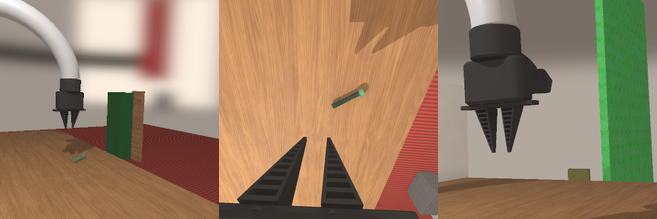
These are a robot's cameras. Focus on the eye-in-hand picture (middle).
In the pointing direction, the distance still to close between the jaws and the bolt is 11.4 centimeters.
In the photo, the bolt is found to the right of the gripper.
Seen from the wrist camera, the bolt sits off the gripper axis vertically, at 0.6 centimeters up.
